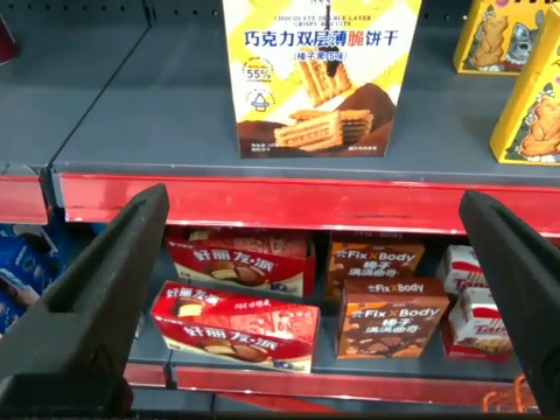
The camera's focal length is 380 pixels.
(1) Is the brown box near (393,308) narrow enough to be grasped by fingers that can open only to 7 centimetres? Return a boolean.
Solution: false
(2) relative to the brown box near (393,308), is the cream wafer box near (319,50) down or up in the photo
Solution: up
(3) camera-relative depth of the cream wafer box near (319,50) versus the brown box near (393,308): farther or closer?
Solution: closer
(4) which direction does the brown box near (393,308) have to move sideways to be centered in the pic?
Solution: left
